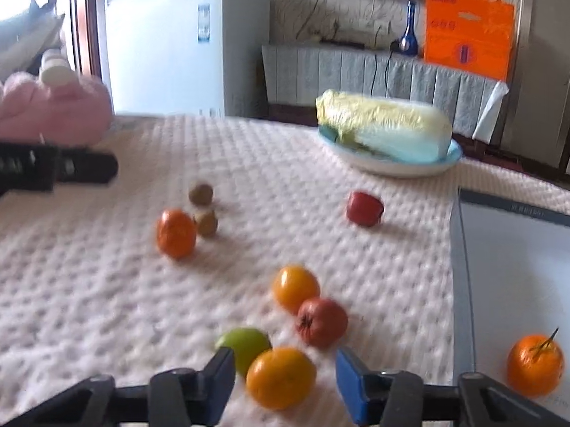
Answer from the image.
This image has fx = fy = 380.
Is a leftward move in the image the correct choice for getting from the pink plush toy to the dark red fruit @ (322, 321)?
No.
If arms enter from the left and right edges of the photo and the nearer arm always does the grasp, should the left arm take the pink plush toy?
Yes.
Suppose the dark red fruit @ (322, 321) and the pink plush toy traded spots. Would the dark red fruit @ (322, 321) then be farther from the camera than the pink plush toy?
Yes.
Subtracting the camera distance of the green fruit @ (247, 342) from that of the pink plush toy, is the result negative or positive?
Positive.
